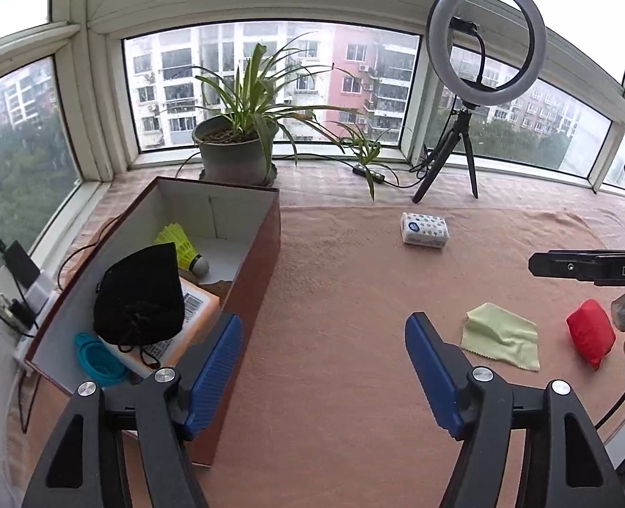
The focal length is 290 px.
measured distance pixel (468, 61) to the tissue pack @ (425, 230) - 0.449 m.
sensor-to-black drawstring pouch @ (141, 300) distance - 0.214 m.
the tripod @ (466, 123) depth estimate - 0.457 m.
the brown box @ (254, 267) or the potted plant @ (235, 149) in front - The brown box.
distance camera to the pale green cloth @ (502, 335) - 0.326 m.
